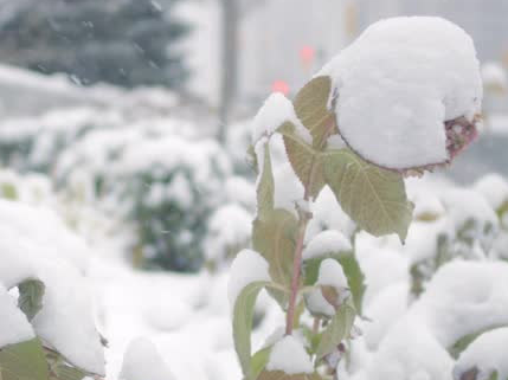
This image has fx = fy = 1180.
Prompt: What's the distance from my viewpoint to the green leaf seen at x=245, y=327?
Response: Roughly 114.7cm.

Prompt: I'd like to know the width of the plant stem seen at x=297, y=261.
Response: Roughly 0.8cm.

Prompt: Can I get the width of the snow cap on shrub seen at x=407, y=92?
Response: Roughly 13.8cm.

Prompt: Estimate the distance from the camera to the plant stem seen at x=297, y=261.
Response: Roughly 113.4cm.

